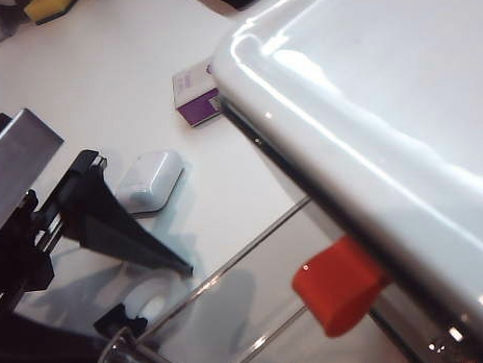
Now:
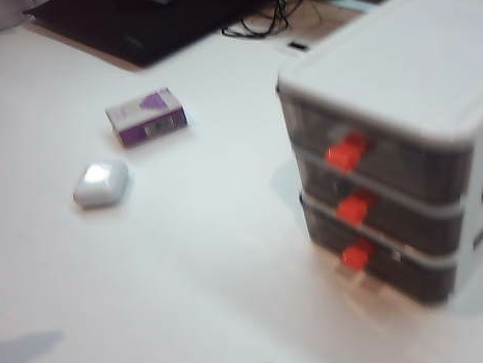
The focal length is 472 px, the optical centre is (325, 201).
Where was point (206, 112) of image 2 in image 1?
hidden
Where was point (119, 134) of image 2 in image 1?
[178, 110]
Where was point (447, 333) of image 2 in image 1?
out of view
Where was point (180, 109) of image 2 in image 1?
hidden
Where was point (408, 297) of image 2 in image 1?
out of view
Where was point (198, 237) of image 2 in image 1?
[234, 279]
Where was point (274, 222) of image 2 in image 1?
hidden
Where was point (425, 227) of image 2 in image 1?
out of view
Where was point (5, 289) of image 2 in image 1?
hidden
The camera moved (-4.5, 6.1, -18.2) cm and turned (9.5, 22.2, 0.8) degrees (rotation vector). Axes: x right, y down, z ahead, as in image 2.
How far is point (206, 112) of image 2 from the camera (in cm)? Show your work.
Same point in image 1: hidden, so can't triangulate
Depth ≈ 56.3 cm
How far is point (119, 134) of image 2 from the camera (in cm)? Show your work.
Same point in image 1: (178, 110)
Lens distortion: small
Corrected for the turn = (178, 110) rotated by (-9.5, -22.2, -0.8) degrees = (-59, 183)
Shift in x = -59 - 119 = -178 px
Pixels from centre = -59 - 325 = -384 px
Depth = (focal length × move right - pixels from centre × move ahead) / shift = (472 × (-4.5) - (-384) × (-18.2)) / (-178) = (-2124 - 6988.8) / (-178) = -9112.8 / (-178) = 51.2 cm
